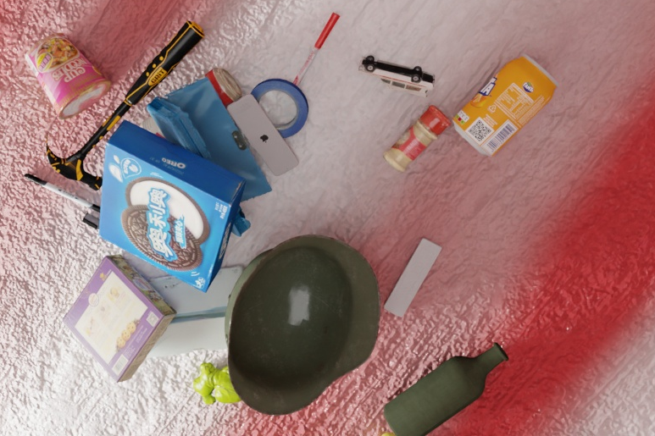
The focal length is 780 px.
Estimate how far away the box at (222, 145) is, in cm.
115.3
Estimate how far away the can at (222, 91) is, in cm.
118.8
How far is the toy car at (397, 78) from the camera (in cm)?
115.0
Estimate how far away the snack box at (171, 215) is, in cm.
113.3
